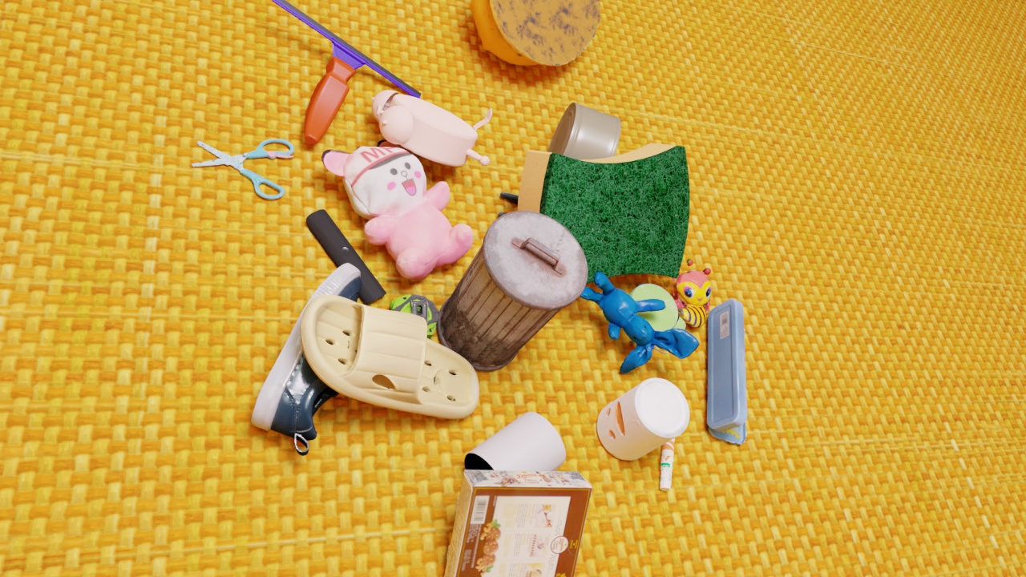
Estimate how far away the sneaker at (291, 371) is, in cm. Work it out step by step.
Opposite edges: (356, 268), (278, 432)
True span across the line of sight ≈ 21.3 cm
Span in the image = √((356 - 278)² + (432 - 268)²) = 182 px
Focal length ≈ 740 px
Distance = focal length × true span / span in the image = 740 × 21.3 / 182 = 86.6 cm
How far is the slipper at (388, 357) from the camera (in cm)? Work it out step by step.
Opposite edges: (300, 338), (479, 383)
True span across the line of sight ≈ 21.3 cm
Span in the image = √((479 - 300)² + (383 - 338)²) = 185 px
Distance = focal length × true span / span in the image = 740 × 21.3 / 185 = 85.2 cm
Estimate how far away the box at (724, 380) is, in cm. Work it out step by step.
Opposite edges: (729, 299), (728, 442)
True span across the line of sight ≈ 21.3 cm
Span in the image = √((729 - 728)² + (442 - 299)²) = 143 px
Distance = focal length × true span / span in the image = 740 × 21.3 / 143 = 110.2 cm
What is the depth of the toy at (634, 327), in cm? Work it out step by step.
Opposite edges: (597, 271), (645, 363)
True span across the line of sight ≈ 14.4 cm
Span in the image = √((645 - 597)² + (363 - 271)²) = 104 px
Distance = focal length × true span / span in the image = 740 × 14.4 / 104 = 102.5 cm
